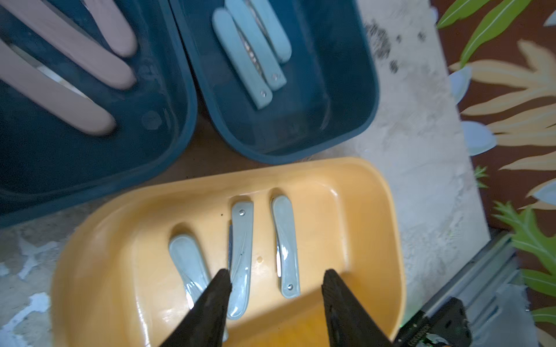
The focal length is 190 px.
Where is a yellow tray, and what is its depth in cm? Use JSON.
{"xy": [389, 215], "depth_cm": 18.6}
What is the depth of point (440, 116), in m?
0.333
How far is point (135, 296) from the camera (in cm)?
15.6
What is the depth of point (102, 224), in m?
0.107
